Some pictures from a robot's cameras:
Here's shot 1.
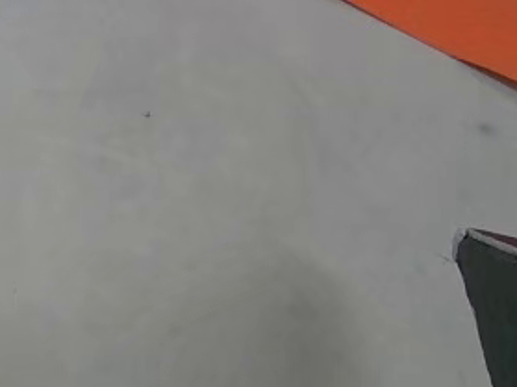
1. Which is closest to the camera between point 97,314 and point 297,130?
point 97,314
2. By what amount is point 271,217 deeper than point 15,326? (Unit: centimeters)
2.2
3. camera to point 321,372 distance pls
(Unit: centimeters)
12.2
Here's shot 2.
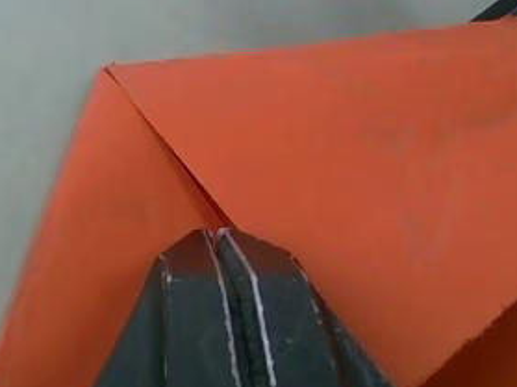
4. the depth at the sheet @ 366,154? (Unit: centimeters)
10.6
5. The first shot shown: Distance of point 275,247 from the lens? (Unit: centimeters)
13.0
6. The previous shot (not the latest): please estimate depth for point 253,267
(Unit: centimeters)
12.8
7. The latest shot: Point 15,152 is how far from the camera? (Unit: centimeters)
10.8
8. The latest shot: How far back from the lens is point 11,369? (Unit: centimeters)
8.6
